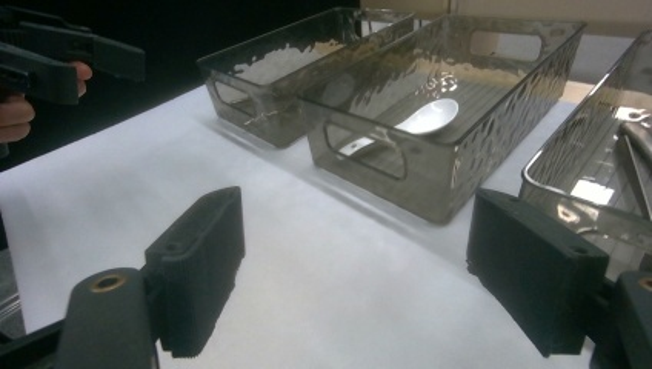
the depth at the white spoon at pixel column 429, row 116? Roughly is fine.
347 mm
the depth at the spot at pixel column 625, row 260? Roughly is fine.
165 mm
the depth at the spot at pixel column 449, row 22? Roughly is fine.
420 mm
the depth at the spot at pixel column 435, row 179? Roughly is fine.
230 mm
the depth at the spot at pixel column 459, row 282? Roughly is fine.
220 mm
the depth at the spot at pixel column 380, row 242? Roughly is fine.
255 mm
